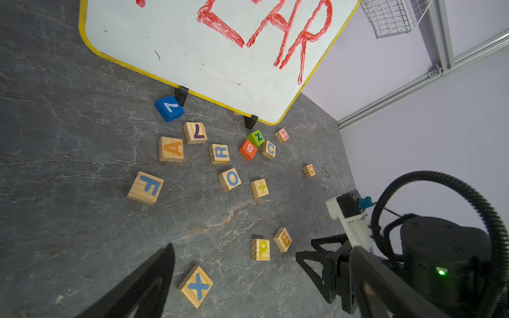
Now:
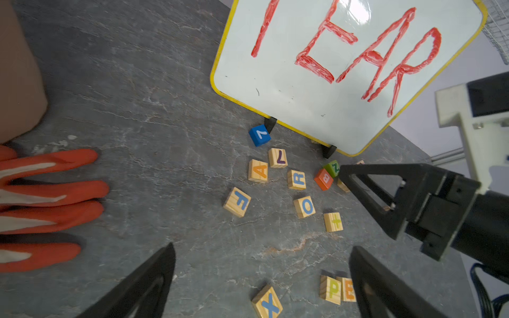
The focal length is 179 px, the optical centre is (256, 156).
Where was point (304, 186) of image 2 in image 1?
[227, 159]
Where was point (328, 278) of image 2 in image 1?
[257, 240]
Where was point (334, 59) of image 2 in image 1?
[240, 19]
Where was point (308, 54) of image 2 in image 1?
[210, 10]
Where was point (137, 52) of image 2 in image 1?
out of view
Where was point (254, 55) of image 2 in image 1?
[141, 4]
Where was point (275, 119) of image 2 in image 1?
[186, 89]
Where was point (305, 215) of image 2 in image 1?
[230, 187]
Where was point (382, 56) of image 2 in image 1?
[287, 20]
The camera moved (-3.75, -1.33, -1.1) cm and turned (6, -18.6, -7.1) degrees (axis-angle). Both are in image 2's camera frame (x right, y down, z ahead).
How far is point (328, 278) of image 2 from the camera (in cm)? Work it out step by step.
In image 1: (257, 240)
Lens distortion: small, but non-square pixels can throw off triangulation
Depth by eye ≈ 28.6 cm
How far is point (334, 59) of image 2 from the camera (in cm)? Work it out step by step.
In image 1: (240, 19)
Lens distortion: small, but non-square pixels can throw off triangulation
Depth by eye ≈ 29.0 cm
